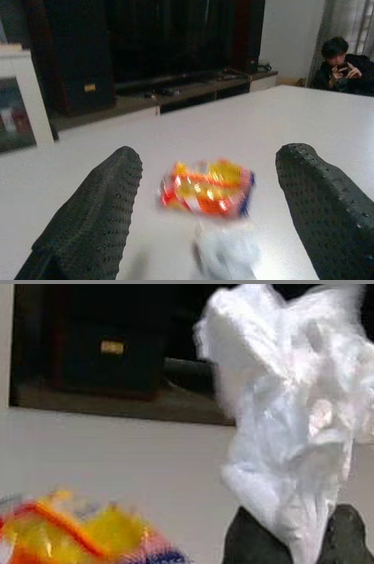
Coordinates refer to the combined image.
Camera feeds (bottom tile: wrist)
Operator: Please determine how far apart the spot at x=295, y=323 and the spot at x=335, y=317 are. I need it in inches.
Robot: 0.4 inches.
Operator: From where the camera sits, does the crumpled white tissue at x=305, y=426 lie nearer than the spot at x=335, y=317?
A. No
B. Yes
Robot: B
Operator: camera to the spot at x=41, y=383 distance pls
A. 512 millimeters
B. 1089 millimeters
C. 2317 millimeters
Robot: B
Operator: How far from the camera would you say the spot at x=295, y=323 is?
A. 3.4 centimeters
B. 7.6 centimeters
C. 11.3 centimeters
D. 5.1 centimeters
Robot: C
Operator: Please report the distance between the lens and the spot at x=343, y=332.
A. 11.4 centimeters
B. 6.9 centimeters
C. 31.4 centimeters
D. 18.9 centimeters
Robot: A
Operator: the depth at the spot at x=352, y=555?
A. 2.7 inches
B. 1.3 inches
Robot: A
